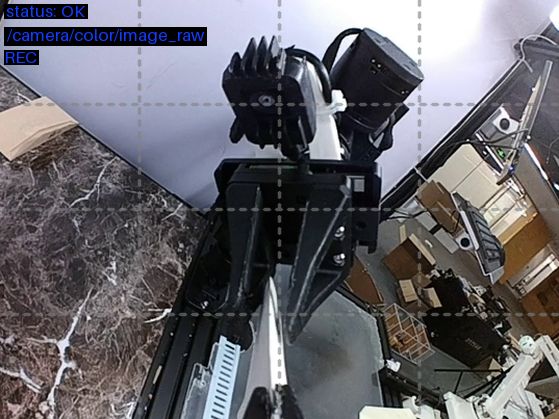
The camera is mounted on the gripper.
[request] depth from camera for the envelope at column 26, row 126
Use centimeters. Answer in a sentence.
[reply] The envelope at column 26, row 126 has a depth from the camera of 52.7 cm.
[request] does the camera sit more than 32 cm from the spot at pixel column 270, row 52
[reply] no
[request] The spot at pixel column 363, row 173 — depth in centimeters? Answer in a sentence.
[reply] Seen from the camera, the spot at pixel column 363, row 173 lies at a depth of 20.4 cm.
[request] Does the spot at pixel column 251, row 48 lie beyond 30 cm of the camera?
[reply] no
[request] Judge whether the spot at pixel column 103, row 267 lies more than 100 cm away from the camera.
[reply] no
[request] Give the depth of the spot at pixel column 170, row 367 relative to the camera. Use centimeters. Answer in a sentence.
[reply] The spot at pixel column 170, row 367 lies at roughly 43.3 cm from the camera.
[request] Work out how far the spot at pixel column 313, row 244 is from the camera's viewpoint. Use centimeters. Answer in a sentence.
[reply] In this image, the depth of the spot at pixel column 313, row 244 is roughly 17.4 cm.
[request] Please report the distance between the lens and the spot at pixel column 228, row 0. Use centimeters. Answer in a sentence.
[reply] The estimated depth of the spot at pixel column 228, row 0 from the camera is 59.1 cm.
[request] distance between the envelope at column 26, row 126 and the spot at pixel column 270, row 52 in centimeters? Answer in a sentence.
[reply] The distance of the envelope at column 26, row 126 from the spot at pixel column 270, row 52 is about 60.4 cm.
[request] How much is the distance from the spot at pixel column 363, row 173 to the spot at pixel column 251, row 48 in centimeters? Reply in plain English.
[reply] Straight-line distance, the spot at pixel column 363, row 173 to the spot at pixel column 251, row 48: 9.8 cm.
